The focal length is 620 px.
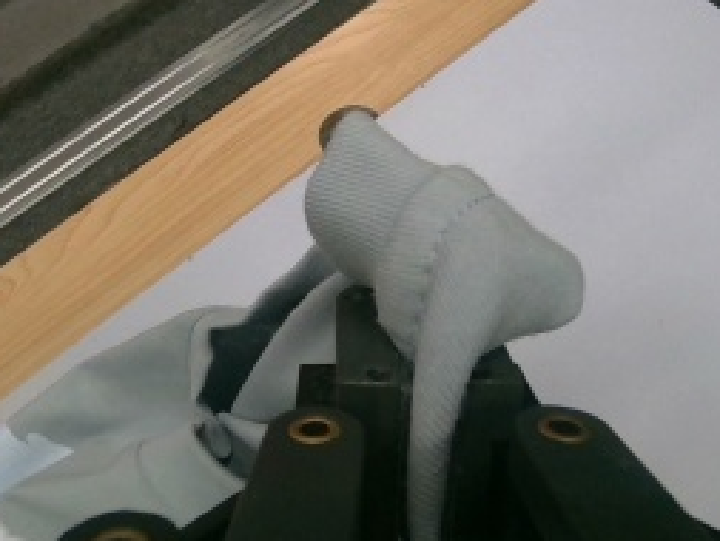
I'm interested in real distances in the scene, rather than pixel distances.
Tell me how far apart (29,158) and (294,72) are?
928 mm

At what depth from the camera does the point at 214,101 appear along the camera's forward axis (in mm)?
1245

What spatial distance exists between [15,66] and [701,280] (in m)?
1.356

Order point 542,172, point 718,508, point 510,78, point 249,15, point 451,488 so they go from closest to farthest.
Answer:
1. point 451,488
2. point 718,508
3. point 542,172
4. point 510,78
5. point 249,15

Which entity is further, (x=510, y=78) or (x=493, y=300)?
(x=510, y=78)

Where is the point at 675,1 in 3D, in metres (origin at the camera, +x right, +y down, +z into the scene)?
(0.227, -0.193, 0.458)

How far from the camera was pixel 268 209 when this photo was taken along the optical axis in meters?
0.408

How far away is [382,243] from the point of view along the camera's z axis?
9.5 cm

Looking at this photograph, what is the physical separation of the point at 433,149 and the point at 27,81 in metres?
1.166

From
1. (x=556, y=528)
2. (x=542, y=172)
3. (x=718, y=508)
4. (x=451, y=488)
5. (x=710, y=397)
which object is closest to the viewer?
(x=556, y=528)

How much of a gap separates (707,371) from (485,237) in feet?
1.050

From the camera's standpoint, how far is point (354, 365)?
0.087 meters

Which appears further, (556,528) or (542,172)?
(542,172)

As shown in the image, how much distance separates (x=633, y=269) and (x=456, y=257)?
32.5 cm

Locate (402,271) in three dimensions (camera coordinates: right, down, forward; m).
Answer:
(0.006, 0.000, 0.091)

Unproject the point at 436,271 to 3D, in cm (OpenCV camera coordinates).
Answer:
(1.1, 0.0, 8.9)

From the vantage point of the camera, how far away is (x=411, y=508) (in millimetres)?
85

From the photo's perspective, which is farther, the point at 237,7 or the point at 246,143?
the point at 237,7

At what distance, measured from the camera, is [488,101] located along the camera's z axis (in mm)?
433

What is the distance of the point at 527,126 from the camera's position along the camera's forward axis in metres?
0.422

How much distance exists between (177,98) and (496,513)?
1.277m

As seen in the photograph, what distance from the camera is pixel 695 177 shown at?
39.9 cm

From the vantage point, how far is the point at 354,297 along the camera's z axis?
0.117 metres
